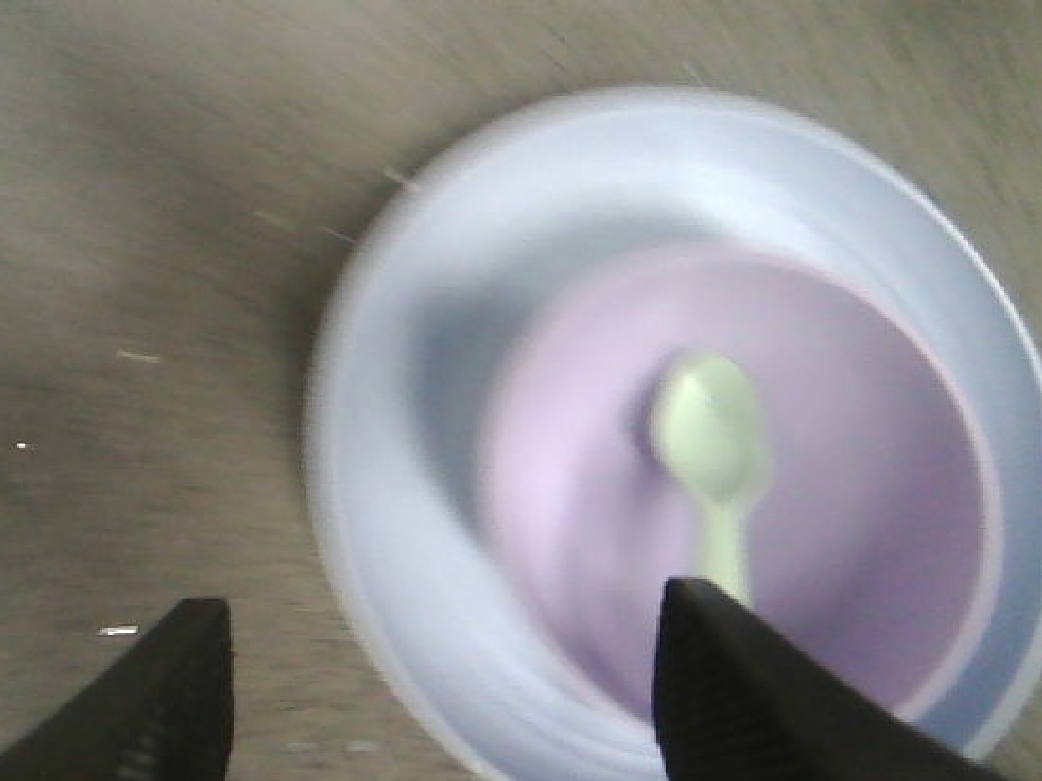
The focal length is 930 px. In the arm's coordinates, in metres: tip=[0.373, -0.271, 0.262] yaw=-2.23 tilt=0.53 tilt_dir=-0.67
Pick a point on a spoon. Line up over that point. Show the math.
Spoon: at (708, 424)
Where the gripper would land: (426, 590)
Error right in the picture ≈ 0.088 m
Error up in the picture ≈ 0.052 m
Picture right, in the arm's axes = (cos(yaw), sin(yaw)) = (cos(-2.23), sin(-2.23)) = (-0.612, -0.790)
Picture up, in the arm's axes = (-sin(yaw), cos(yaw)) = (0.790, -0.612)
Move = error right * picture right + error up * picture up = 0.088 * (-0.612, -0.790) + 0.052 * (0.790, -0.612) = (-0.013, -0.101) m
Target = tip + move = (0.373, -0.271) + (-0.013, -0.101) = (0.360, -0.372) m
Length of the move = sqrt((-0.013)^2 + (-0.101)^2) = 0.102 m
Lined up to begin with (within 0.02 m)? 0.102 >= 0.02, so no
